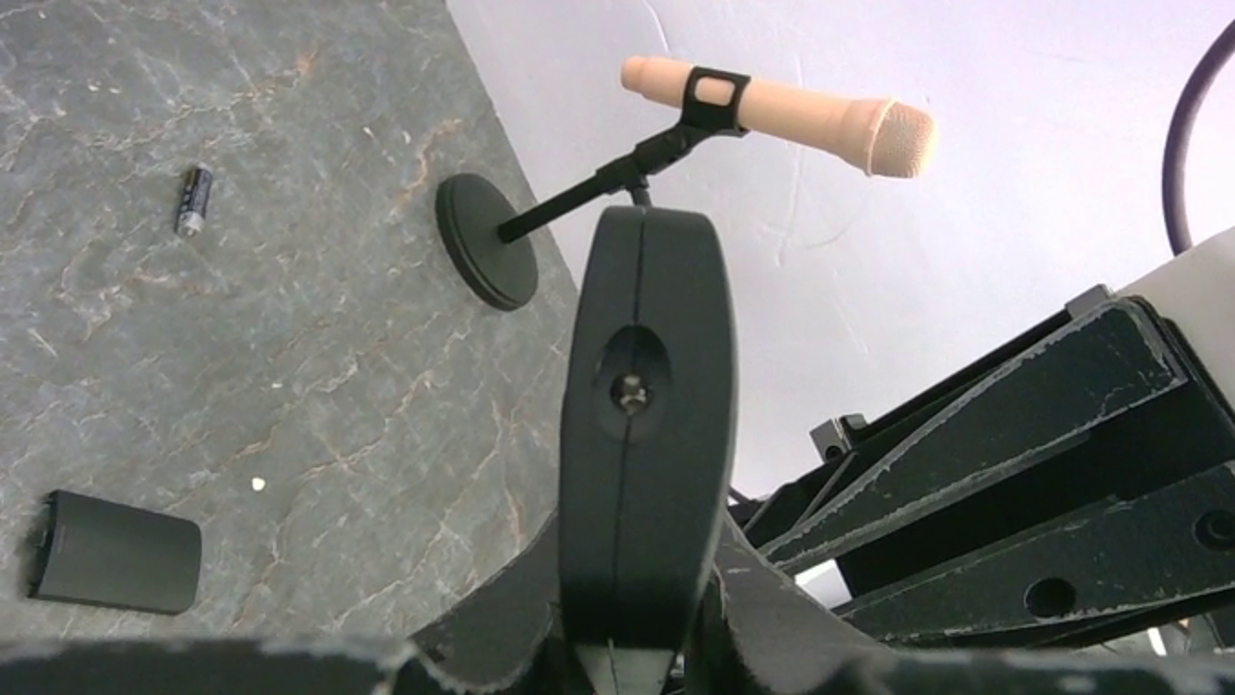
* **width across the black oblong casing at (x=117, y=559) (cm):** 3.7
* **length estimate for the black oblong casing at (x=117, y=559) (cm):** 5.6
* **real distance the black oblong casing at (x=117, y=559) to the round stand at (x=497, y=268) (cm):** 37.4
